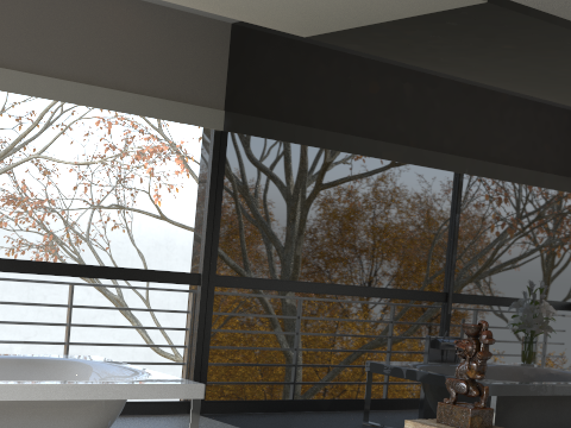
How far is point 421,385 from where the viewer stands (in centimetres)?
612

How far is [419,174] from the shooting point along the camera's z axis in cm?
633

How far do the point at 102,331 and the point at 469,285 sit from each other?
438cm

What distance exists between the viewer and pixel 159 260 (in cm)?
983

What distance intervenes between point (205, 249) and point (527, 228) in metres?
3.11

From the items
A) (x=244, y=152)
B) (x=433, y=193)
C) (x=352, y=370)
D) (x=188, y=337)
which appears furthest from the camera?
(x=188, y=337)

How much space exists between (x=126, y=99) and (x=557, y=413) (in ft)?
12.7

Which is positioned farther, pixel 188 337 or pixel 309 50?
pixel 188 337

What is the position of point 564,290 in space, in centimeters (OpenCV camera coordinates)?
(143, 39, 537)

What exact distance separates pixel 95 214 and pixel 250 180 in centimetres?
213

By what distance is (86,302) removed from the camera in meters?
9.22

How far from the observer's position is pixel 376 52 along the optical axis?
22.2ft

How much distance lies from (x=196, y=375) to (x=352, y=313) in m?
1.84

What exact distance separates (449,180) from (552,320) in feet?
3.68

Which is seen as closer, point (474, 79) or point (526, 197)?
point (526, 197)

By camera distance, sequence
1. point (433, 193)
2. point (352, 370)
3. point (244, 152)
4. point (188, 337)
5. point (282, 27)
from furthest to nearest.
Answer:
point (188, 337) > point (244, 152) > point (282, 27) > point (352, 370) > point (433, 193)

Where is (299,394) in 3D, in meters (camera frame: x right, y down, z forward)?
(0.09, 1.21, 7.04)

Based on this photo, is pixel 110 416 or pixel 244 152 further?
pixel 244 152

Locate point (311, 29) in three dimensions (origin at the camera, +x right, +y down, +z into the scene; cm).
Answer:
(17, -123, 713)

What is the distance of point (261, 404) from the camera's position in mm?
7376

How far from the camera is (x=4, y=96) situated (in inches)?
356

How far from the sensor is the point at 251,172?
25.4 ft

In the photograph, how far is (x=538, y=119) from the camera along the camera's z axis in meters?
5.64
